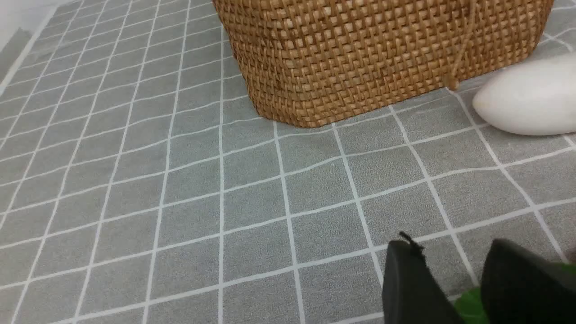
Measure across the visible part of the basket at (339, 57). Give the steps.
True size ≈ 22.4 cm
Edges: (238, 63), (513, 63)
Apparent size = 513 - 238 = 275 px
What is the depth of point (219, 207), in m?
0.307
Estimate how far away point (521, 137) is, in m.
0.284
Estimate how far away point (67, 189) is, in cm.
36.7
